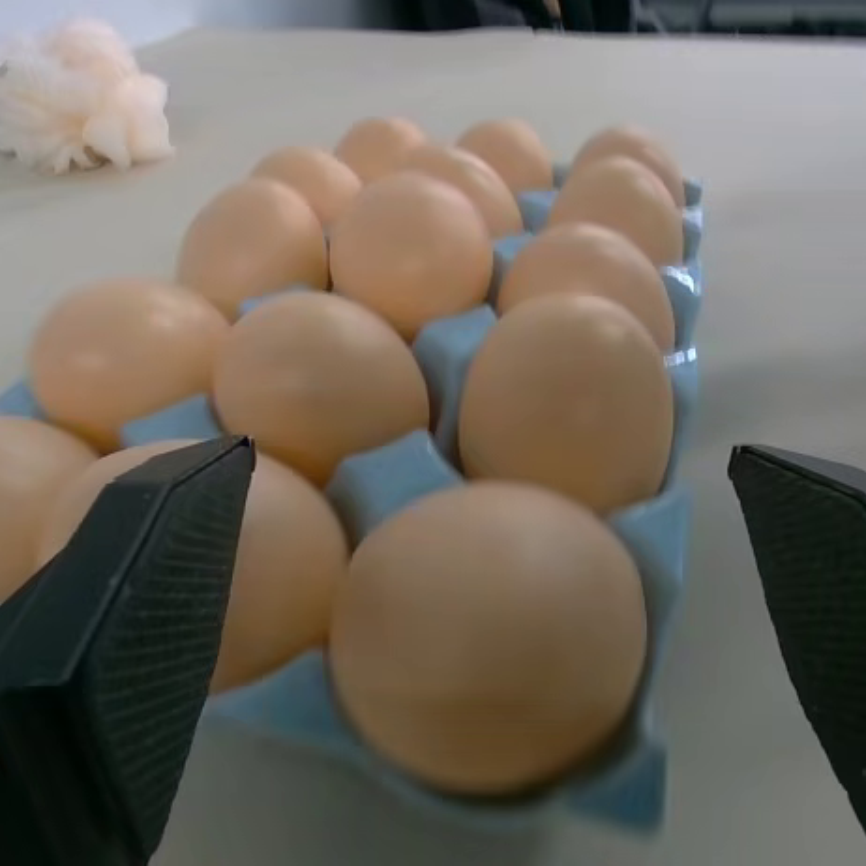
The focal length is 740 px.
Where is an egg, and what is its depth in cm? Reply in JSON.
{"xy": [490, 623], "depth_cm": 9.1}
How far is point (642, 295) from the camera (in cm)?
17.0
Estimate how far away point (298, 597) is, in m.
0.108
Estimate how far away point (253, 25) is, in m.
0.892
